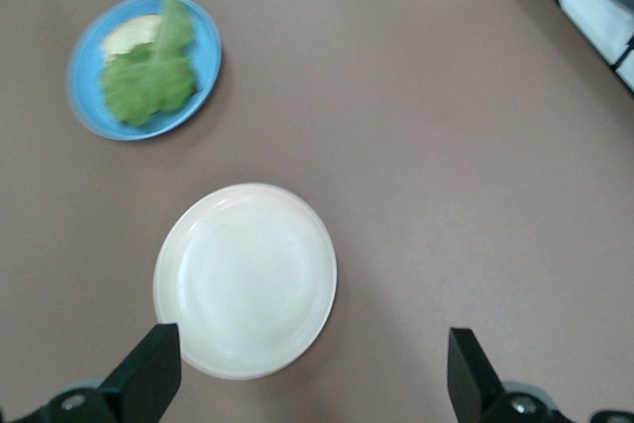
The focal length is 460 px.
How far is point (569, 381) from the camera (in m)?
0.43
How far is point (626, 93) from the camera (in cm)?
49.7
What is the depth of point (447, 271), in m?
0.47
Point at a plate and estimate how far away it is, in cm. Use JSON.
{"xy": [246, 269], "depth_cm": 49.7}
